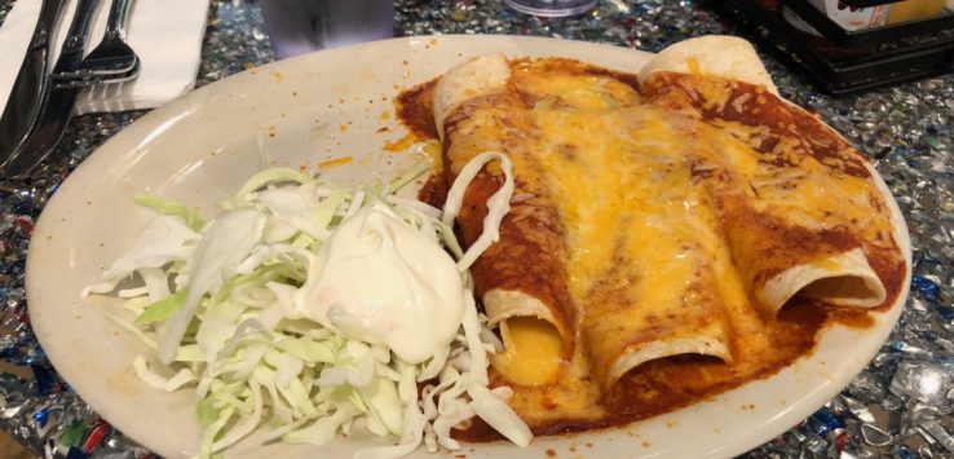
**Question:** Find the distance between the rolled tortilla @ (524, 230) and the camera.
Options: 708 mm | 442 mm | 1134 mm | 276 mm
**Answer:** 442 mm

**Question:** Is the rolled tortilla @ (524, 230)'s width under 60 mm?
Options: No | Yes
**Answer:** Yes

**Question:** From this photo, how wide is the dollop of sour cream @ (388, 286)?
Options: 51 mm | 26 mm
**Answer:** 51 mm

